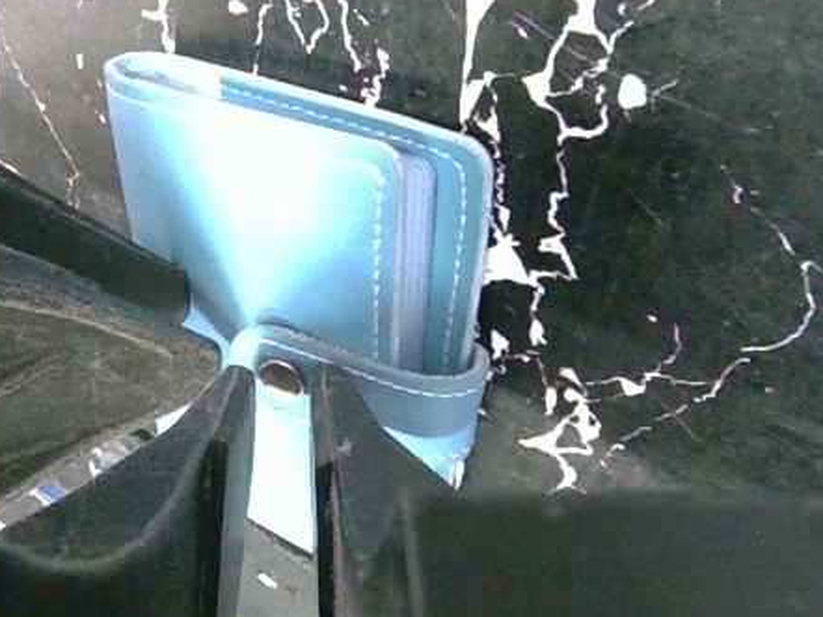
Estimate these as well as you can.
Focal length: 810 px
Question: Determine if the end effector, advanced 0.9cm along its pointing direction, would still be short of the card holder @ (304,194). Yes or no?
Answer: yes

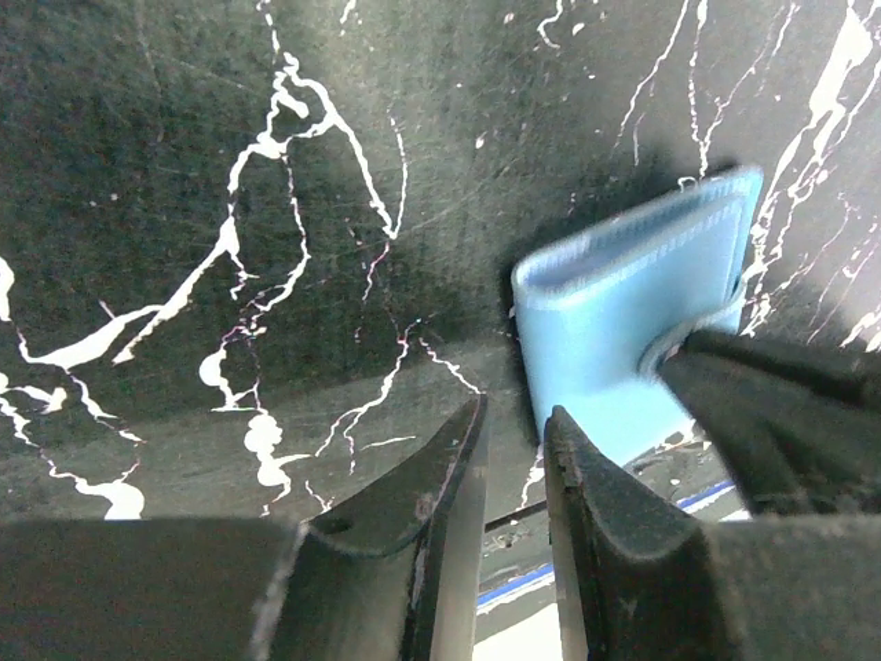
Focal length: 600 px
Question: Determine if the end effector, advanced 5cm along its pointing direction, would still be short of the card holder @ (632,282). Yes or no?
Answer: no

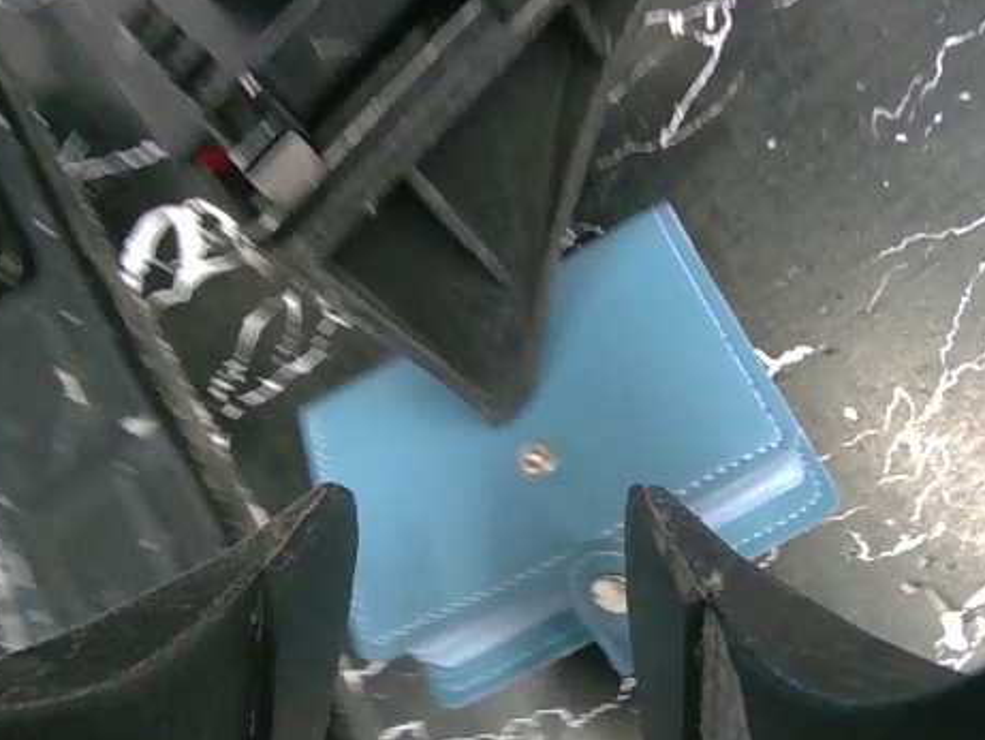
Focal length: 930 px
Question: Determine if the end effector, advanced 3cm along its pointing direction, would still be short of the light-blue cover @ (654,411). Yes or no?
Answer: yes

